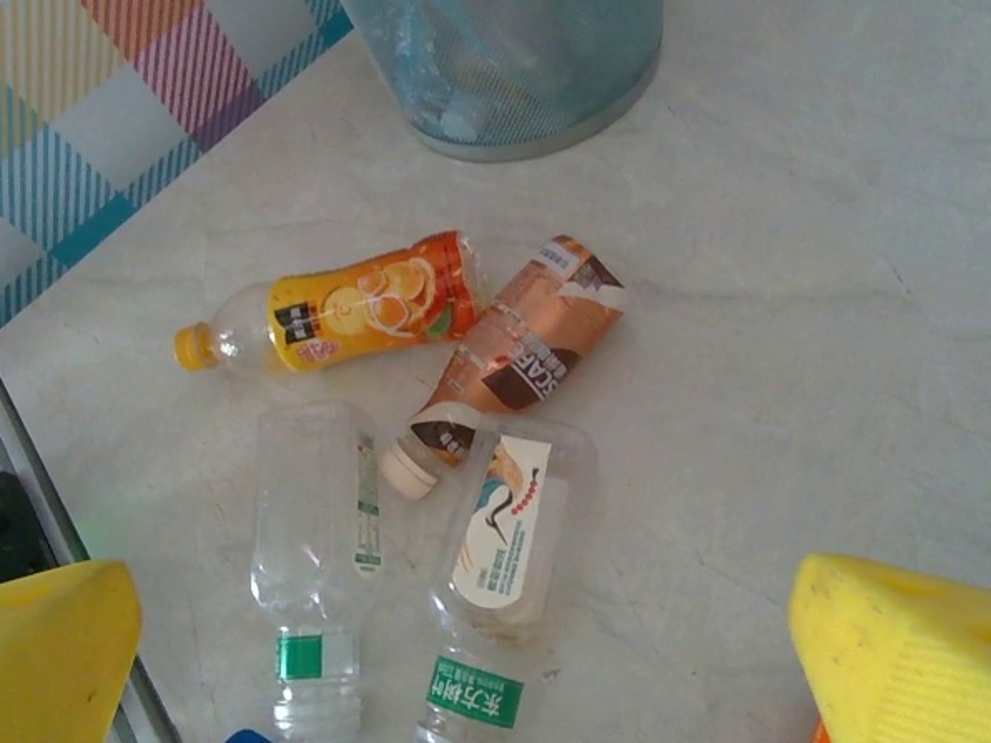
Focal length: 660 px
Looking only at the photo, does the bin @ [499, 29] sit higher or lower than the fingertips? higher
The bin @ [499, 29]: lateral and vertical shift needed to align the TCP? right: 1.0 inches, up: 2.8 inches
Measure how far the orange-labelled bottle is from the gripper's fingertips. approximately 11.7 inches
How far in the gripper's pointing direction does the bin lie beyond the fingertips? approximately 13.4 inches
